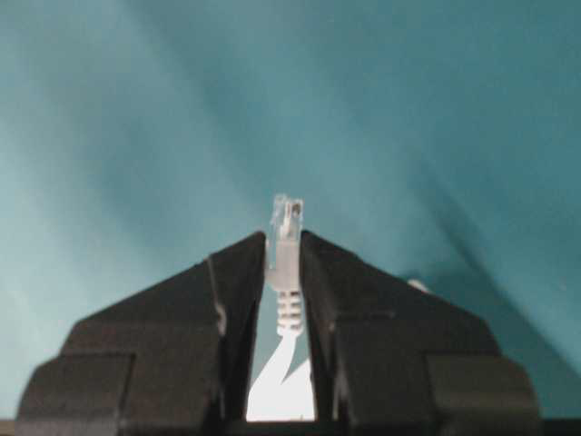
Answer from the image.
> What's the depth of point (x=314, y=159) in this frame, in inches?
~9 inches
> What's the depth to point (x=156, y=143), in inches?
~10 inches
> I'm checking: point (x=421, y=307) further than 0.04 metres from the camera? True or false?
true
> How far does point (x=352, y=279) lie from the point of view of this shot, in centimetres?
~10 centimetres
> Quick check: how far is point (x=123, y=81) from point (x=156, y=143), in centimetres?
~3 centimetres
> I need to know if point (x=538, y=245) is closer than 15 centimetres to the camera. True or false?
false
